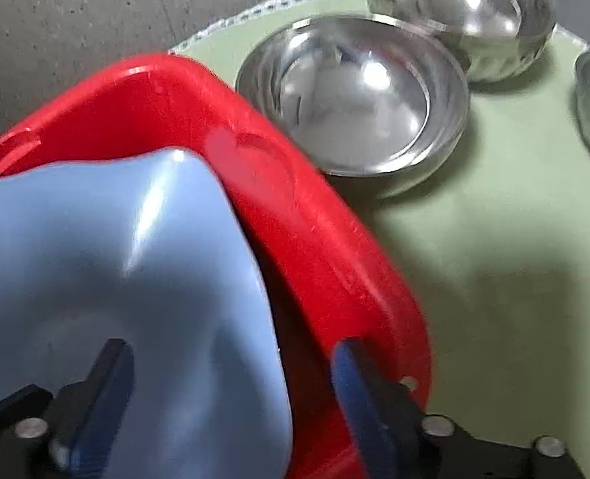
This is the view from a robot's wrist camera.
Which is closer to where the photo was taken from, the red tub at (x=327, y=256) or the point at (x=419, y=448)?
the point at (x=419, y=448)
Can you tell how far the point at (x=575, y=329) is from the camera?
~19.2 centimeters
Tell me the distance between the camera and the point at (x=50, y=417).
~6.9 centimeters
Could you estimate how far the green table at (x=507, y=256) is from the camera?
~21.9 centimeters
